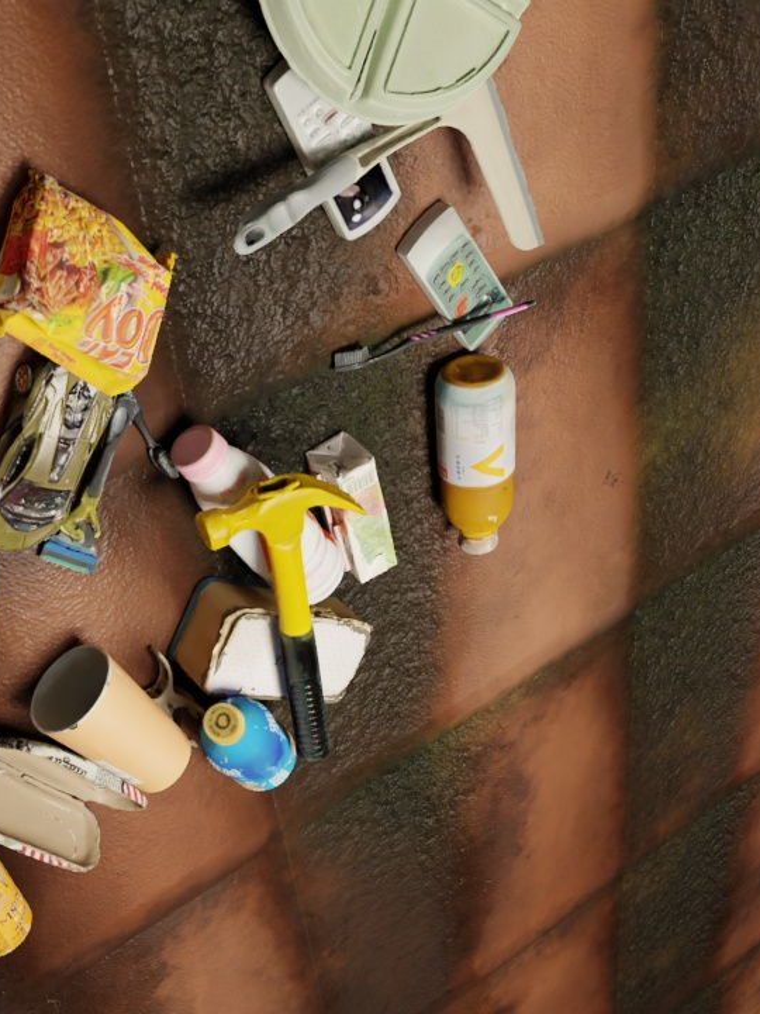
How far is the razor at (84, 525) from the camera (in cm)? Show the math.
Edge pixels: (135, 397), (49, 563)
True size parallel to the image plane ~ 13.6 cm
Size in pixels = sqrt((135 - 49)**2 + (563 - 397)**2) = 187 px
Focal length ~ 1290 px
Depth = focal length * true size / size in pixels = 1290 * 13.6 / 187 = 93.8 cm
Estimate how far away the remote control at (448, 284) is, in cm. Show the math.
Edge pixels: (417, 218), (495, 329)
True size parallel to the image plane ~ 11.1 cm
Size in pixels = sqrt((495 - 417)**2 + (329 - 218)**2) = 136 px
Depth = focal length * true size / size in pixels = 1290 * 11.1 / 136 = 105.3 cm
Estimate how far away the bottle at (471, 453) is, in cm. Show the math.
Edge pixels: (475, 353), (475, 554)
True size parallel to the image plane ~ 17.8 cm
Size in pixels = 554 - 353 = 201 px
Depth = focal length * true size / size in pixels = 1290 * 17.8 / 201 = 114.2 cm
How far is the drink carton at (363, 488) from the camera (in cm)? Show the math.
Edge pixels: (331, 436), (381, 574)
True size parallel to the image plane ~ 12.4 cm
Size in pixels = sqrt((381 - 331)**2 + (574 - 436)**2) = 147 px
Depth = focal length * true size / size in pixels = 1290 * 12.4 / 147 = 108.8 cm
